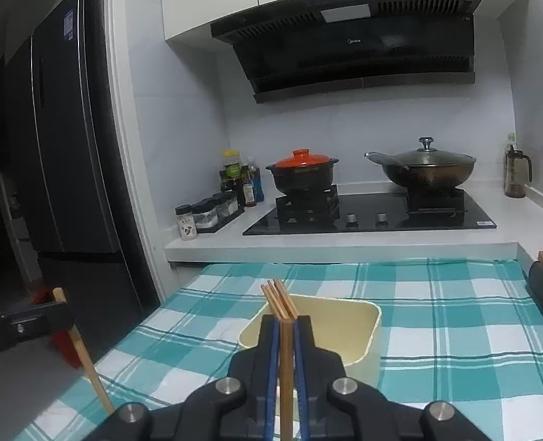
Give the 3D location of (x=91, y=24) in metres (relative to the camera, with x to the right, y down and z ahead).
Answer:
(-0.589, -0.646, 0.747)

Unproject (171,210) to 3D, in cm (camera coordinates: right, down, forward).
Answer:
(-33.6, -3.5, 101.5)

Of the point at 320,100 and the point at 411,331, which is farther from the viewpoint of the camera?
the point at 320,100

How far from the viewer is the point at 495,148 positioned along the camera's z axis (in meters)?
0.997

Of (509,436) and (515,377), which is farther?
(515,377)

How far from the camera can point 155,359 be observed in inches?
20.22

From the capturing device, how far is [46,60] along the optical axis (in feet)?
2.960

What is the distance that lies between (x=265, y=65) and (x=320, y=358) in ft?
3.870

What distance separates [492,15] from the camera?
794 mm

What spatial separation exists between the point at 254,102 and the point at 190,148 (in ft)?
1.268

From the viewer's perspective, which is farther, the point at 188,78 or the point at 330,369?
the point at 188,78

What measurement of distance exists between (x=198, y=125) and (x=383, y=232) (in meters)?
0.810

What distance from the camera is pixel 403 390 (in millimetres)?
359

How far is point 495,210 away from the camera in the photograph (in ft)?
2.646

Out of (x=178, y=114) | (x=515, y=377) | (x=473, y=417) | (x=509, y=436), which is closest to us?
(x=509, y=436)

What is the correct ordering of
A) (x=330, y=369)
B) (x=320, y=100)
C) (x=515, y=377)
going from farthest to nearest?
(x=320, y=100) → (x=515, y=377) → (x=330, y=369)

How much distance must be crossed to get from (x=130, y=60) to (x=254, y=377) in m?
1.027

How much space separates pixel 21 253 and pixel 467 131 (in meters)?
3.178

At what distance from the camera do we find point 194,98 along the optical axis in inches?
45.38

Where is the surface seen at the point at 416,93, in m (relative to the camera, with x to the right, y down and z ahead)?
(0.558, -0.506, 1.063)

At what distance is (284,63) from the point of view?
106.3 cm

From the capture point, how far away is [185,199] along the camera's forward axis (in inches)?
42.92

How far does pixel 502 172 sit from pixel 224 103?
4.091ft
